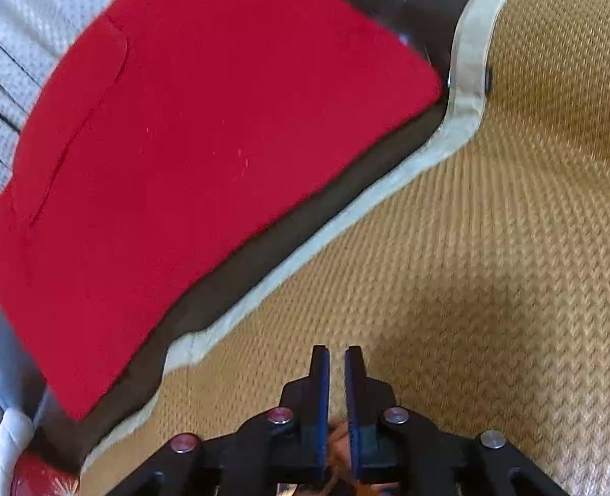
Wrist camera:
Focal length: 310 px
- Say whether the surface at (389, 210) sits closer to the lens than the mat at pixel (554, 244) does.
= No.
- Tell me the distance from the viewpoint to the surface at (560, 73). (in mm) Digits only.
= 201
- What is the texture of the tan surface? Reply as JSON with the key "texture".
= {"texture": "woven"}
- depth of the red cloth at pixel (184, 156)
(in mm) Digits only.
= 374
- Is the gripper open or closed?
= The gripper is nearly closed, with just a narrow gap between its fingers.
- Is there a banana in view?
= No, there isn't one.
